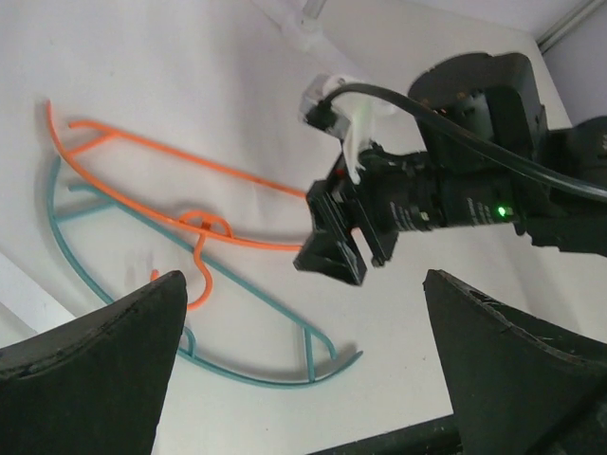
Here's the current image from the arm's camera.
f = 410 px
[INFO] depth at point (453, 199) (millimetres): 281
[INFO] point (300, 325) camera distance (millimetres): 461
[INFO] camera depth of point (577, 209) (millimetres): 236
